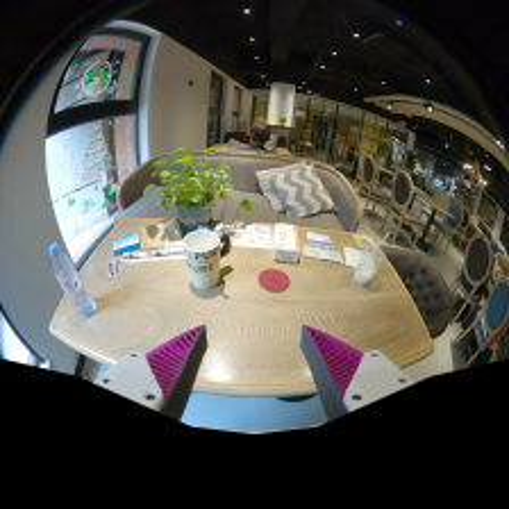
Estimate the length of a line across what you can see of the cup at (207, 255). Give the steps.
Actual span ~ 14.4 cm
Edge pixels: (207, 230), (207, 287)
Apparent span = 287 - 230 = 57 px
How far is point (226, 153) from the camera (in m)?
1.524
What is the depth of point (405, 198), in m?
1.854
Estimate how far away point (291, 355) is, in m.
0.377
